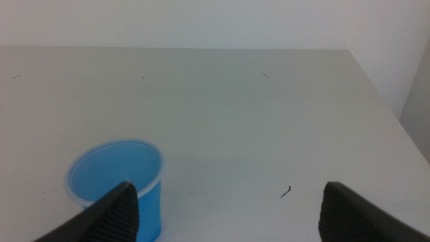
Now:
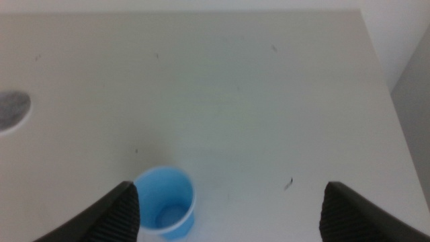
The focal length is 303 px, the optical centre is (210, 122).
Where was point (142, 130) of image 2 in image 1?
[112, 137]
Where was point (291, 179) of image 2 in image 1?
[289, 187]
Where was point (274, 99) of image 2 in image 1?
[265, 113]
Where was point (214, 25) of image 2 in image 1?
[204, 58]
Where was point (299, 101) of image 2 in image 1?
[293, 115]
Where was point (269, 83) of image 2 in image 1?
[260, 100]
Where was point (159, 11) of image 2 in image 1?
[150, 48]
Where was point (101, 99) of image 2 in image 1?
[73, 110]
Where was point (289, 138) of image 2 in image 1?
[284, 147]
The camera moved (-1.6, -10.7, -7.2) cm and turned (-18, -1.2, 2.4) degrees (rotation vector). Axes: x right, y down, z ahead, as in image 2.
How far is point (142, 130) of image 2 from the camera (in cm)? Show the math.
Same point in image 1: (112, 137)
Lens distortion: small
Corrected for the turn = (112, 137) rotated by (18, 1.2, -2.4) degrees = (115, 44)
Disparity in y = 44 - 130 = -86 px
Pixels from centre = 44 - 122 = -78 px
Depth = (focal length * move down - pixels from centre * move ahead) / disparity = (303 * (-10.7) - (-78) * (-7.2)) / (-86) = (-3242.1 - 561.6) / (-86) = -3803.7 / (-86) = 44.2 cm
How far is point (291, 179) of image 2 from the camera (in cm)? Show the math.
Same point in image 1: (289, 187)
Lens distortion: small
Corrected for the turn = (289, 187) rotated by (18, 1.2, -2.4) degrees = (295, 87)
Disparity in y = 87 - 179 = -92 px
Pixels from centre = 87 - 122 = -35 px
Depth = (focal length * move down - pixels from centre * move ahead) / disparity = (303 * (-10.7) - (-35) * (-7.2)) / (-92) = (-3242.1 - 252) / (-92) = -3494.1 / (-92) = 38.0 cm
